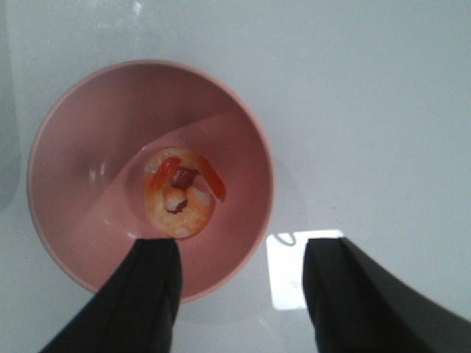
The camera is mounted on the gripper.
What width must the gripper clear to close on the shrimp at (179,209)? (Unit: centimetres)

5.4 centimetres.

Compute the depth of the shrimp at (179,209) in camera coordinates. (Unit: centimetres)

23.8 centimetres.

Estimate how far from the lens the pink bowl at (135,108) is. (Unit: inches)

8.8 inches.

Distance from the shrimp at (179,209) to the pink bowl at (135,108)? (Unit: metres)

0.070 metres.

